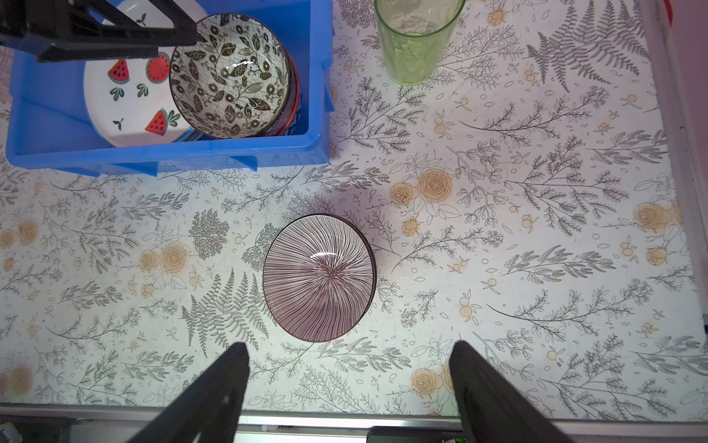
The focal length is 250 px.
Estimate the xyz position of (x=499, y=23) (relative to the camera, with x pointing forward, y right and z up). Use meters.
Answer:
(0.307, 0.185, 0.223)

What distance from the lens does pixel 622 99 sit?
0.279 metres

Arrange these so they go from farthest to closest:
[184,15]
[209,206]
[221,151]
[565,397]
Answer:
[209,206], [565,397], [221,151], [184,15]

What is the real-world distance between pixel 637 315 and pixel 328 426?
1.154 feet

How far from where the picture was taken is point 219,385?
0.075m

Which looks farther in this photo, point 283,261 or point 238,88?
point 238,88

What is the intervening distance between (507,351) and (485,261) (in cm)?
9.3

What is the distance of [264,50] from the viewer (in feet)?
0.878

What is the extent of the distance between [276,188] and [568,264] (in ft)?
1.154

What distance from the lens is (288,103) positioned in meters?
0.253

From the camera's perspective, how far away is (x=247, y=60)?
281 mm

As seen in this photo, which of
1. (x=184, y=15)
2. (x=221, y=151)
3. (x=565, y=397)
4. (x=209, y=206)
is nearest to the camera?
(x=184, y=15)

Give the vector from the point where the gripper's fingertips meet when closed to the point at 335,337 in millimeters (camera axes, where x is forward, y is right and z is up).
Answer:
(132, -12, -54)

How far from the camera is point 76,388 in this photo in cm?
34.9

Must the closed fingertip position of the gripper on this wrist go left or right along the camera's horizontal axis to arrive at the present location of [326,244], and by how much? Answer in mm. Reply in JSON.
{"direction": "left", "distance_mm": 26}

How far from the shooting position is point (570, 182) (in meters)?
0.279

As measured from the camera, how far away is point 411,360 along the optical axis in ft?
0.939

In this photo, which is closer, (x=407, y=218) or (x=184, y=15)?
(x=184, y=15)

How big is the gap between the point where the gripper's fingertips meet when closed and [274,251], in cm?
18.5

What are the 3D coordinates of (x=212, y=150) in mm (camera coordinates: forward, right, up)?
(238, -132, 59)

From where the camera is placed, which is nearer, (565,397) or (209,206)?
(565,397)

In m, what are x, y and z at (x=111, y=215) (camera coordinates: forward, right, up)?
(0.366, -0.351, 0.000)

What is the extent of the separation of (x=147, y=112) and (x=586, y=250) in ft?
1.818

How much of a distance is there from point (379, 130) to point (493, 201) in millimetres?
158

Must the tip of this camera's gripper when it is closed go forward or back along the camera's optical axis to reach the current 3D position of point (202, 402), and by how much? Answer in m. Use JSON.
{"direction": "back", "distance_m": 0.027}

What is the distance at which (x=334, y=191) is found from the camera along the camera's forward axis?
1.047 ft

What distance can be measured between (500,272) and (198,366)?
391 millimetres
